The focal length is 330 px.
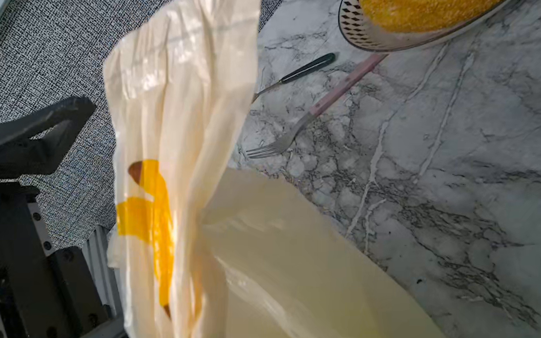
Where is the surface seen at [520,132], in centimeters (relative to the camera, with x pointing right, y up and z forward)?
(21.2, 2.9, 35.6)

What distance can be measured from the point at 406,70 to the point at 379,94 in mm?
38

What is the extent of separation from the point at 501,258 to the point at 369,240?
3.98 inches

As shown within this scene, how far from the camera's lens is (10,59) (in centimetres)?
48.9

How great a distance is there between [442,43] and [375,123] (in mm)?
108

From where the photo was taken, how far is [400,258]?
0.35m

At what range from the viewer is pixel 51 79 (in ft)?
1.77

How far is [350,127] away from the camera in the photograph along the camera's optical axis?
1.510ft

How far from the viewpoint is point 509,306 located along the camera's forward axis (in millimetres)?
298

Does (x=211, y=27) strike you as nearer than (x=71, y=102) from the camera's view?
Yes

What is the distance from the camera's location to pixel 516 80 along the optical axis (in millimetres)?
381

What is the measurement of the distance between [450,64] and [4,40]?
0.65m

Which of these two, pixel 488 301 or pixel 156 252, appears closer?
pixel 156 252

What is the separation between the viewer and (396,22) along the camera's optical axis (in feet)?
1.44

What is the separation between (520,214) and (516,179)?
0.03 m

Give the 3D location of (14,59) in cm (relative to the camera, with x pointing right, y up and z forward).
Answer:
(-44.9, 18.3, 49.4)

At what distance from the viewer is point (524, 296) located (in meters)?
0.30

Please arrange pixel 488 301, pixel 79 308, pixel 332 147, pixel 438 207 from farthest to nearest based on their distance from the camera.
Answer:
1. pixel 332 147
2. pixel 438 207
3. pixel 488 301
4. pixel 79 308

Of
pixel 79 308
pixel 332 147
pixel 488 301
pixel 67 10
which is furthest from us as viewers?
pixel 67 10

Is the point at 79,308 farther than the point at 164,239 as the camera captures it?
Yes

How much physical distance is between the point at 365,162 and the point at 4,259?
1.228 ft

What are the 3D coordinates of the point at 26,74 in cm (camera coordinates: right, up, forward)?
(-44.1, 16.2, 51.2)

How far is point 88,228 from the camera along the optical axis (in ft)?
2.28
